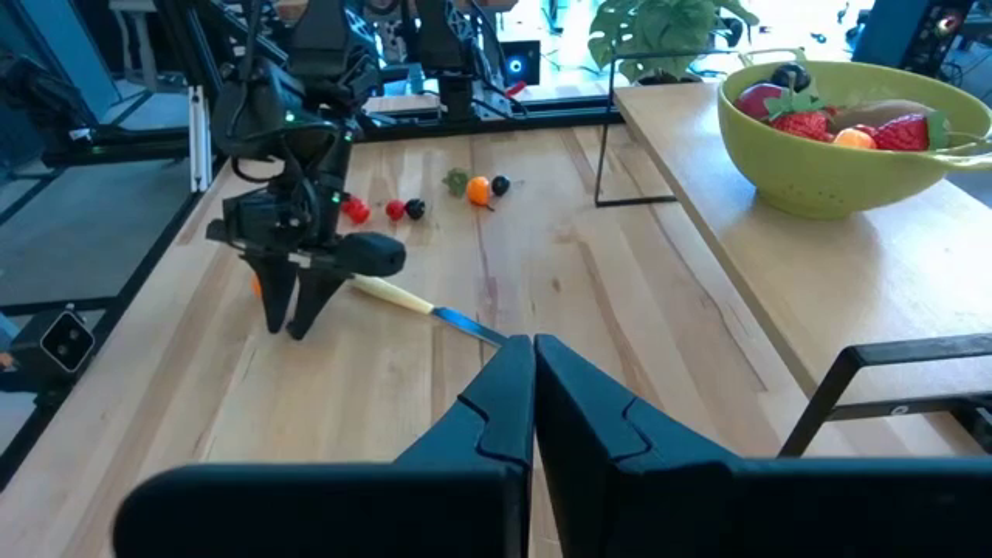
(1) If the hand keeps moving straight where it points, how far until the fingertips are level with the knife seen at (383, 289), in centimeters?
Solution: 37.5 cm
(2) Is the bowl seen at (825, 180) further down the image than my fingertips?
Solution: no
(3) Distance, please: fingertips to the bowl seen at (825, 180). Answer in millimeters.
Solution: 262 mm
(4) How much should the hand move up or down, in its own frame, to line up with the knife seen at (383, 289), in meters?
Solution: 0.134 m down
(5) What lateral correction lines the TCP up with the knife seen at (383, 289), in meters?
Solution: 0.121 m to the left
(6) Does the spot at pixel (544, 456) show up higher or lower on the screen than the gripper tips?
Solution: lower
